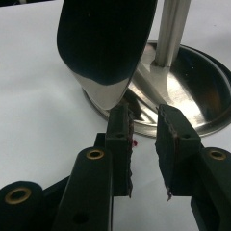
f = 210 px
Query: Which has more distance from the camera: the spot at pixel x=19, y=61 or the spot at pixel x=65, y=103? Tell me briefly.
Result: The spot at pixel x=19, y=61 lies farther out.
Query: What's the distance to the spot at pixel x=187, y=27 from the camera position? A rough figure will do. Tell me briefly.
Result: Close to 29 centimeters.
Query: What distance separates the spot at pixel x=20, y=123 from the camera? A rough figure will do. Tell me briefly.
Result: Roughly 16 centimeters from the viewpoint.
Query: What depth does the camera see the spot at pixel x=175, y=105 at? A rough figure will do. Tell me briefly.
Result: I'd say 17 centimeters.
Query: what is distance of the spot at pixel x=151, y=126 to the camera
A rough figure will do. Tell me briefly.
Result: About 16 centimeters from the camera.
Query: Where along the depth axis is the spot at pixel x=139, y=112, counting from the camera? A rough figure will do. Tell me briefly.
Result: I'd estimate 16 centimeters.
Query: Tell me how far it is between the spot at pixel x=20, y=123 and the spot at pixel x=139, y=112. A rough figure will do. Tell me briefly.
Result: Close to 9 centimeters.
